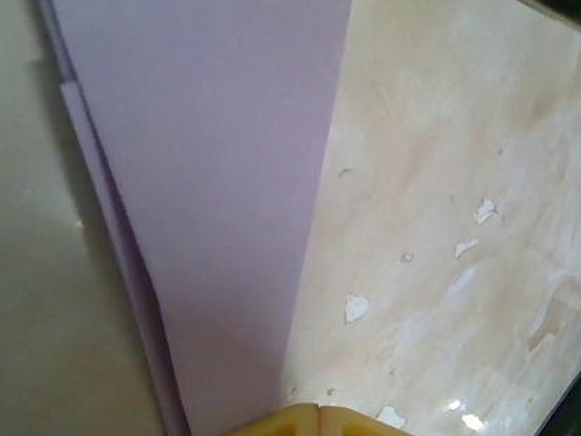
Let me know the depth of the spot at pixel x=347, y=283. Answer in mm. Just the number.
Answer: 97
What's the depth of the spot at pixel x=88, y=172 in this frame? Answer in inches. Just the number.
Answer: 2.3
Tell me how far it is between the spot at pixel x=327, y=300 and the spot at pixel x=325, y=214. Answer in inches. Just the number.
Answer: 0.7
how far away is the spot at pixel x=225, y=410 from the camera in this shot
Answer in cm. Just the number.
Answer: 8.3
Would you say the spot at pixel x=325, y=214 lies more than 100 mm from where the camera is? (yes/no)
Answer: no
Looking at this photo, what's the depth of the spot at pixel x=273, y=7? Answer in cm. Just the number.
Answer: 6.8
